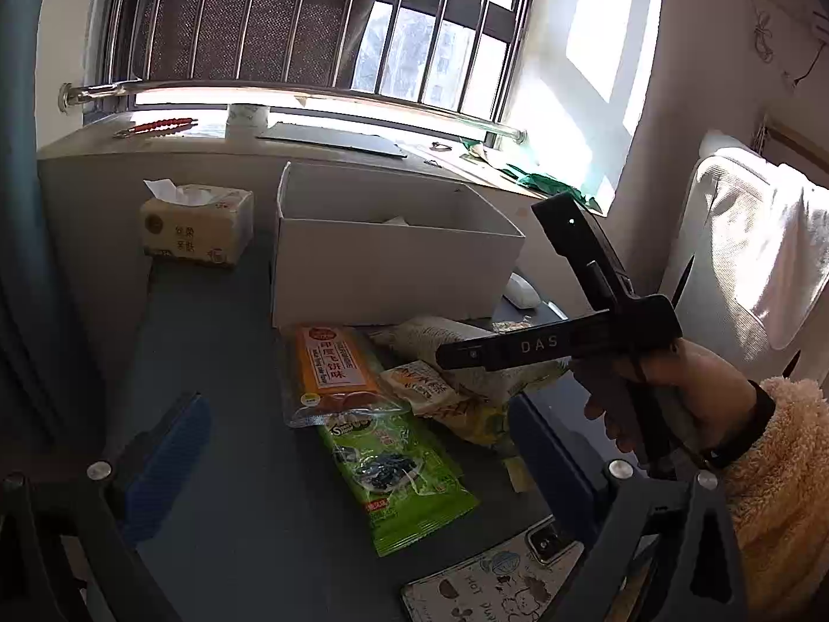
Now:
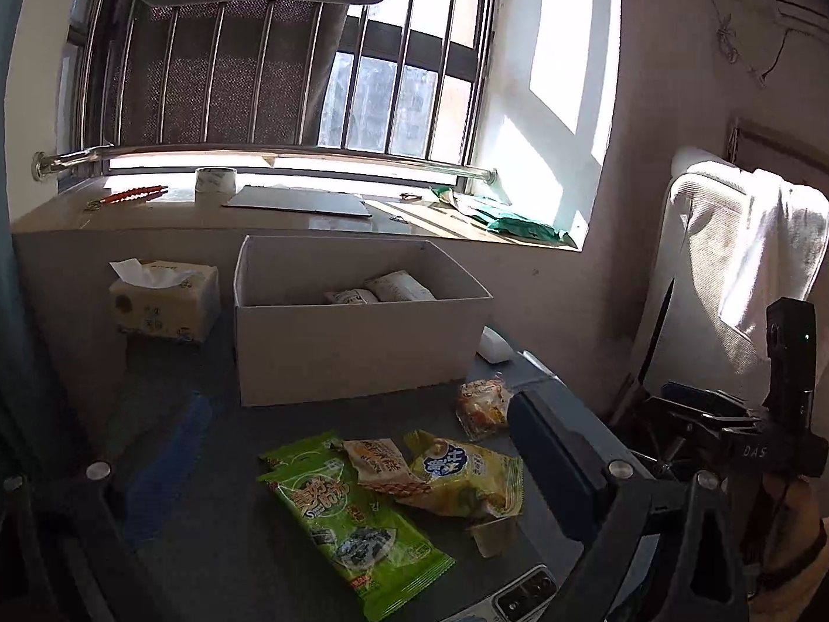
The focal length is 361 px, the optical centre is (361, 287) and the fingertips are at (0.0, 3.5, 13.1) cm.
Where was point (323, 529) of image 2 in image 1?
[347, 447]
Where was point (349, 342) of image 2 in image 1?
[389, 264]
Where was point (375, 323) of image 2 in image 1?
[414, 246]
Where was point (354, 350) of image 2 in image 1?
[392, 274]
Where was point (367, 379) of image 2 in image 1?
[399, 307]
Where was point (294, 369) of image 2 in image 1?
[331, 288]
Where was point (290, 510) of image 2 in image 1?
[317, 425]
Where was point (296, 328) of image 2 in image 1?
[340, 244]
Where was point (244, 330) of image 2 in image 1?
[284, 243]
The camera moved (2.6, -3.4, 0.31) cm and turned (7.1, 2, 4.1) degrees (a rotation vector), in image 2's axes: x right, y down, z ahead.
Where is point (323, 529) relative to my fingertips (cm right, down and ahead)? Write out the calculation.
In image 1: (347, 447)
Lens distortion: too large to triangulate
Depth by eye ≈ 20.7 cm
Right of the camera ≈ -2.6 cm
Down from the camera ≈ 16.7 cm
From the fingertips = (right, down, depth) − fingertips = (-2.6, 16.7, 20.7) − (0.0, 3.5, 13.1) = (-2.6, 13.2, 7.6) cm
Would closing now pinch that exact spot? no
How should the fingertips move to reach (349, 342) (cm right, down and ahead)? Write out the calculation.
In image 1: (389, 264)
Lens distortion: small
Without the rotation = (389, 264) rotated by (-7.1, -2, -4.1) degrees = (376, 307)
Shift in y = 307 − 342 = -35 px
Pixels from centre = 307 − 287 = 20 px
Depth = (focal length × move down − pixels from centre × move ahead) ÷ shift = (361 × (-3.4) − 20 × 0.31) ÷ (-35) = (-1227.4 − 6.2) ÷ (-35) = -1233.6 ÷ (-35) = 35.2 cm
Right of the camera = (x − centre x) × depth ÷ focal length = (349 − 361) × 35.2 ÷ 361 = -1.2 cm
Down from the camera = (y − centre y) × depth ÷ focal length = (342 − 287) × 35.2 ÷ 361 = 5.4 cm
From the fingertips = (right, down, depth) − fingertips = (-1.2, 5.4, 35.2) − (0.0, 3.5, 13.1) = (-1.2, 1.9, 22.1) cm
Would closing now pinch that exact spot? no
